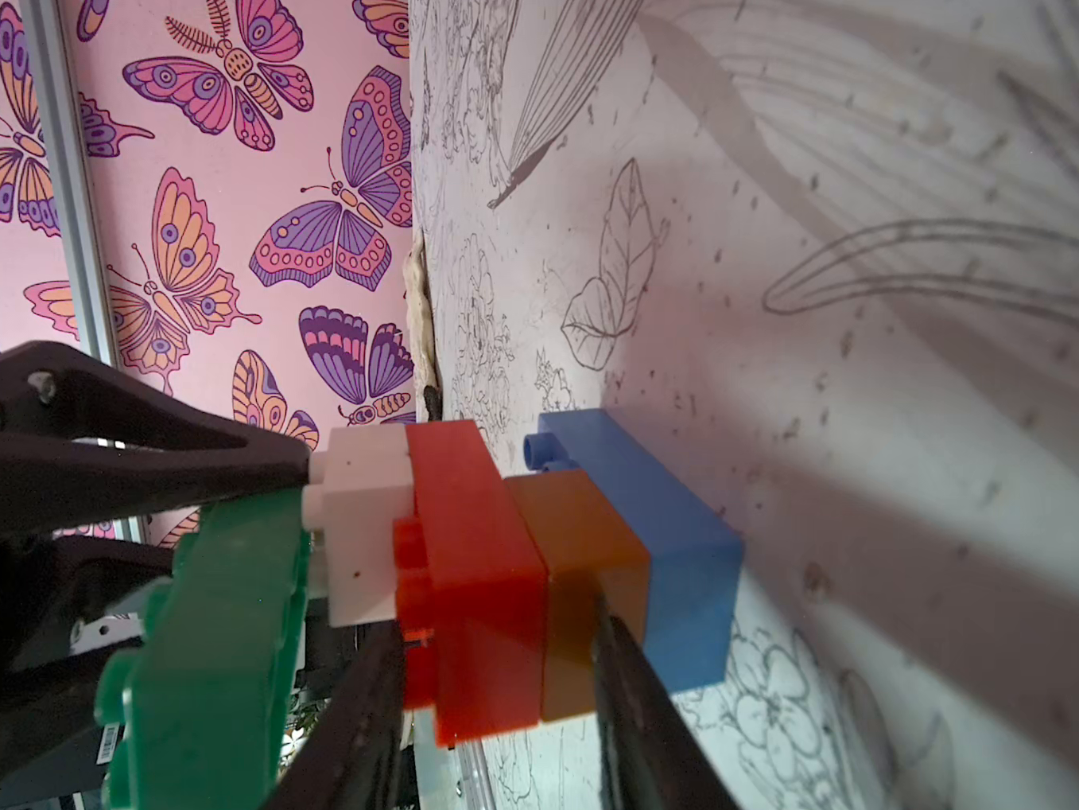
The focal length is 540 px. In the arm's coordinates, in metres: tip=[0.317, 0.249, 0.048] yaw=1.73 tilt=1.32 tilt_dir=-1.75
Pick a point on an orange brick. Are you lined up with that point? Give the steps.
Orange brick: at (593, 553)
Going straight down, the gripper lands at: (501, 652)
Error right in the image ≈ 0.001 m
Error up in the image ≈ 0.016 m
Image right, in the arm's axes = (cos(yaw), sin(yaw)) = (cos(1.73), sin(1.73)) = (-0.159, 0.987)
Image up, in the arm's axes = (-sin(yaw), cos(yaw)) = (-0.987, -0.159)
Move = error right × image right + error up × image up = 0.001 × (-0.159, 0.987) + 0.016 × (-0.987, -0.159) = (-0.016, -0.002) m
Goal = tip + move = (0.317, 0.249) + (-0.016, -0.002) = (0.301, 0.247) m
Length of the move = √((-0.016)² + (-0.002)²) = 0.016 m
Lined up (within 0.02 m)? 0.016 < 0.02, so yes
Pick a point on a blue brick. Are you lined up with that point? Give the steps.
Blue brick: at (694, 547)
Going straight down, the gripper lands at: (501, 652)
Error right in the image ≈ 0.004 m
Error up in the image ≈ 0.017 m
Image right, in the arm's axes = (cos(yaw), sin(yaw)) = (cos(1.73), sin(1.73)) = (-0.159, 0.987)
Image up, in the arm's axes = (-sin(yaw), cos(yaw)) = (-0.987, -0.159)
Move = error right × image right + error up × image up = 0.004 × (-0.159, 0.987) + 0.017 × (-0.987, -0.159) = (-0.017, 0.001) m
Goal = tip + move = (0.317, 0.249) + (-0.017, 0.001) = (0.300, 0.250) m
Length of the move = √((-0.017)² + 0.001²) = 0.017 m
Lined up (within 0.02 m)? 0.017 < 0.02, so yes
